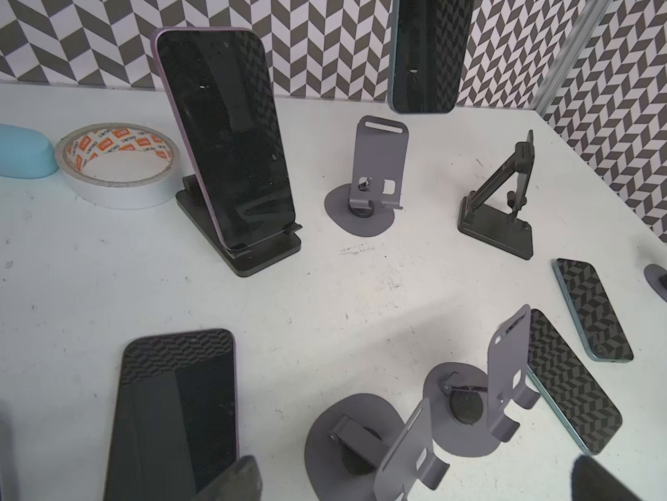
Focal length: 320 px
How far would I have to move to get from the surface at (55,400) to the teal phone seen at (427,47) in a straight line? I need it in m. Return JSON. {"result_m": 0.353}
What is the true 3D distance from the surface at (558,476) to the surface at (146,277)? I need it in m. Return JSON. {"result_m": 0.404}
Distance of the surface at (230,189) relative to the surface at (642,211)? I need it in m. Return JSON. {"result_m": 0.783}
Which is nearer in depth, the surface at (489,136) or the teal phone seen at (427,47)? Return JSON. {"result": "teal phone seen at (427,47)"}
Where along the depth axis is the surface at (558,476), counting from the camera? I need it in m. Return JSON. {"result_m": 0.233}
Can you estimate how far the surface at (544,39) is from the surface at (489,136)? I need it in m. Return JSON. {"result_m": 0.238}
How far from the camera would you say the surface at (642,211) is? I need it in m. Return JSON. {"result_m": 0.562}
